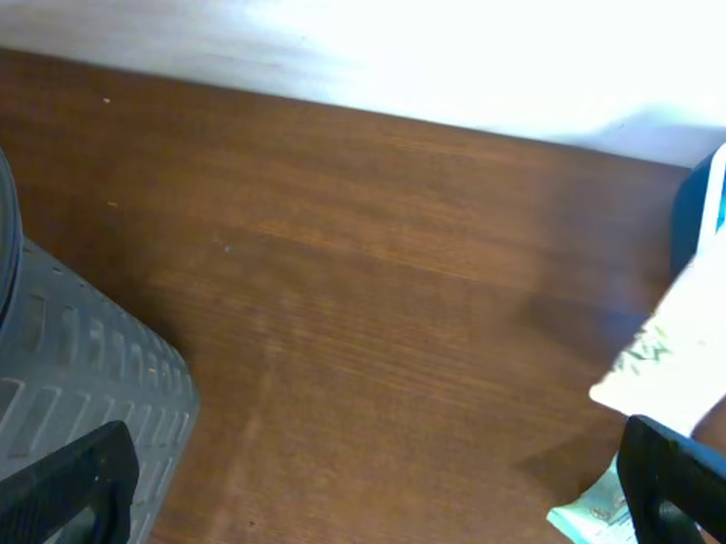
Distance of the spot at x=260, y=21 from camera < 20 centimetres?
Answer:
Nope
